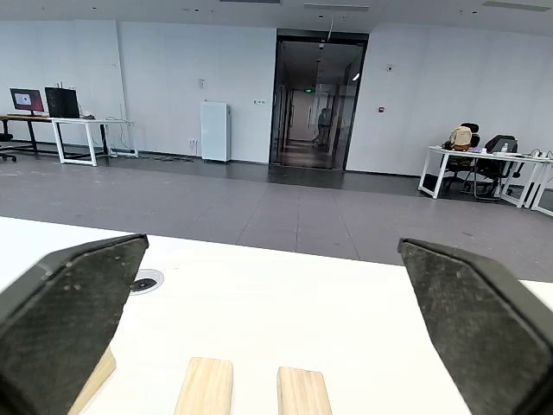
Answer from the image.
### what is distance of the spot at x=403, y=374 to the camera
[millimeters]
About 237mm.

### Tell me the distance from the viewpoint to the spot at x=388, y=389. [millimeters]
222mm from the camera.

### Is the spot at x=229, y=393 nearer than 100mm to the camera or not?
no

### Please report the distance between the lens and the spot at x=267, y=323. [millimeters]
It's about 283mm away.

### Length of the straight line joining the spot at x=451, y=303 and the spot at x=229, y=393? [millimeters]
That's roughly 194mm.

### What's the depth of the spot at x=451, y=303 in this frame? [millimeters]
Somewhere near 70mm.

### How far into the scene is the spot at x=288, y=356, counting from the camera? [millimeters]
About 245mm.

